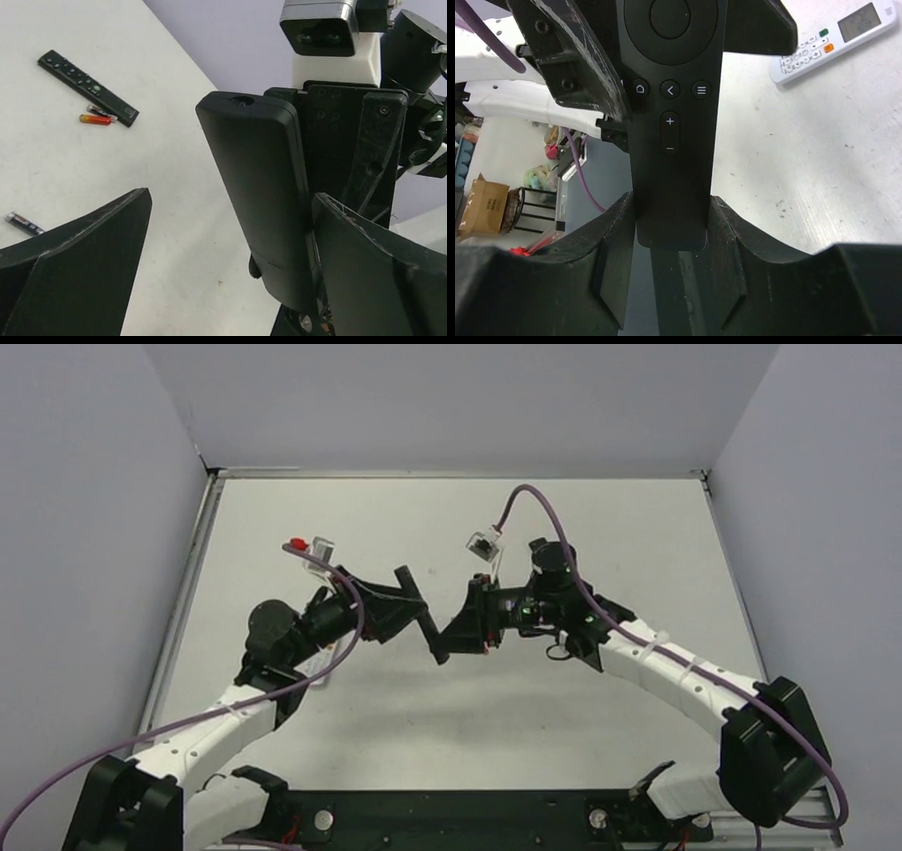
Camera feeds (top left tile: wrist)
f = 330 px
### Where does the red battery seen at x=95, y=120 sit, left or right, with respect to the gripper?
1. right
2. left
2. left

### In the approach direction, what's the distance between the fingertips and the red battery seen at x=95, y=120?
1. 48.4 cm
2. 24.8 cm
2. 24.8 cm

